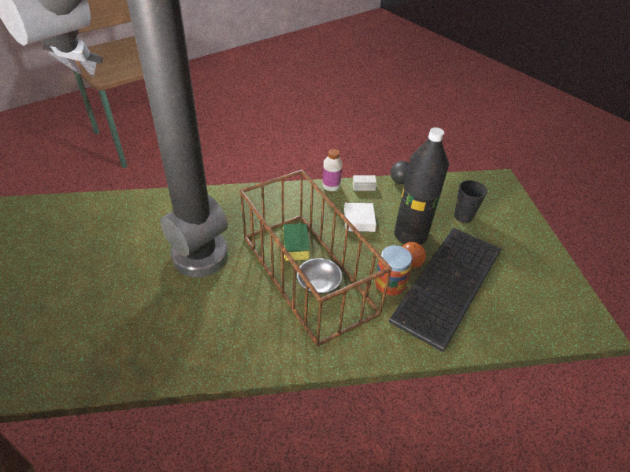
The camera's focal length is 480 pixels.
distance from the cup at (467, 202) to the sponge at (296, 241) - 45 centimeters
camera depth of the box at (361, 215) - 125 centimeters
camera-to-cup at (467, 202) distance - 123 centimeters
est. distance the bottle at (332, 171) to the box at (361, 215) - 16 centimeters
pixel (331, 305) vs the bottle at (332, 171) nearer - pixel (331, 305)
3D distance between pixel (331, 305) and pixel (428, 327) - 21 centimeters
